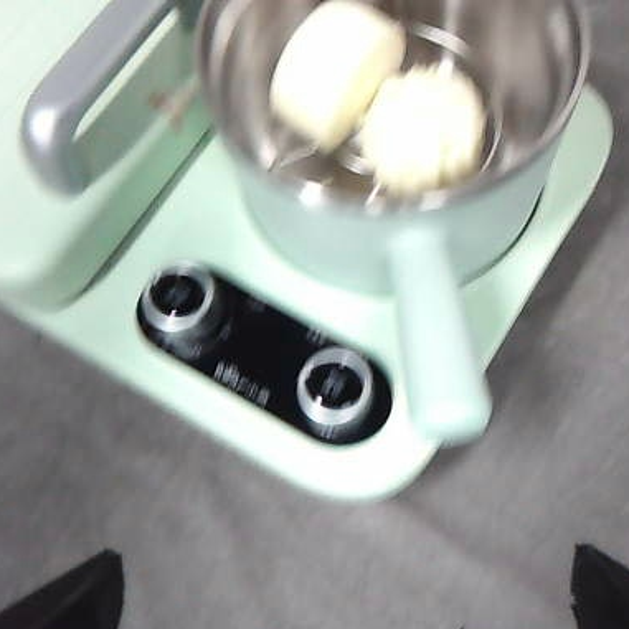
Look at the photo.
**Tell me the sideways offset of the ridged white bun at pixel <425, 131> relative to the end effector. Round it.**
3 cm to the right

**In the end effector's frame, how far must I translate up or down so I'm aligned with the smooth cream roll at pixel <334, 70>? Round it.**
9 cm up

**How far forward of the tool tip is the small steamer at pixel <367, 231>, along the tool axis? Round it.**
about 19 cm

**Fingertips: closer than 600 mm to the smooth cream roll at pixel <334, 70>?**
yes

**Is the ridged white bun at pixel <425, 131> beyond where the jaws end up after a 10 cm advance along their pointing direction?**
yes

